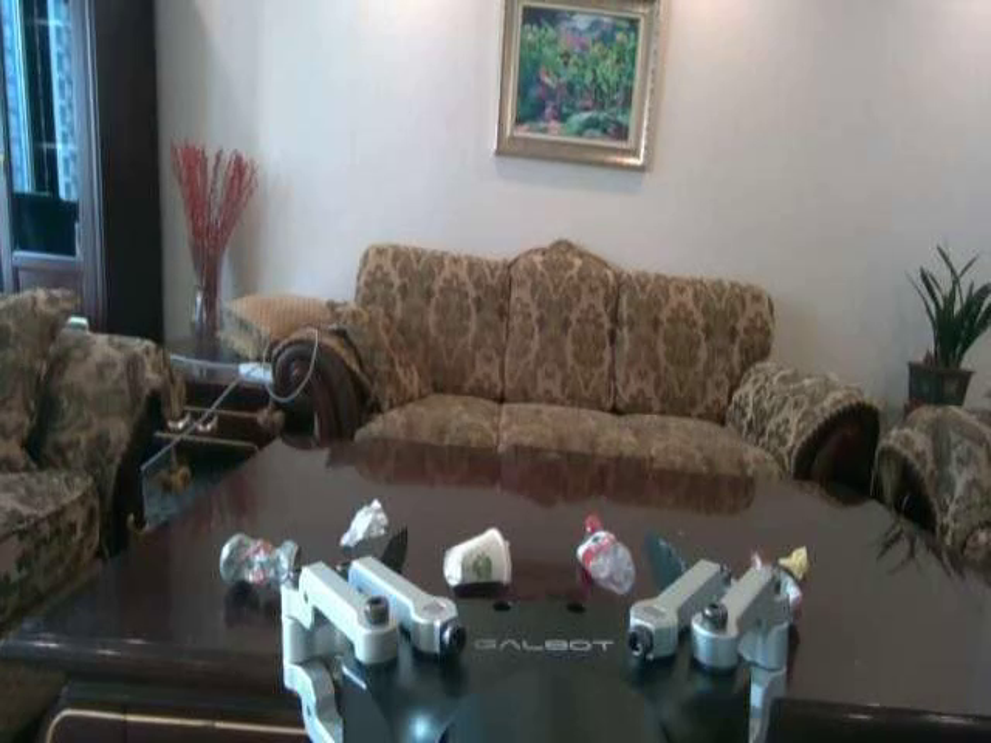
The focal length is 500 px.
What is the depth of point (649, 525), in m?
1.092
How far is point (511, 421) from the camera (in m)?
2.015
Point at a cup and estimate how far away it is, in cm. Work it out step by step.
Location: (477, 558)
Edge pixels: (442, 560), (509, 554)
Size in pixels = √((509 - 442)² + (560 - 554)²) = 67 px
Actual size ≈ 10.8 cm
Depth = focal length × actual size / size in pixels = 500 × 10.8 / 67 = 80.6 cm
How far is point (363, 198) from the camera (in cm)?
264.5
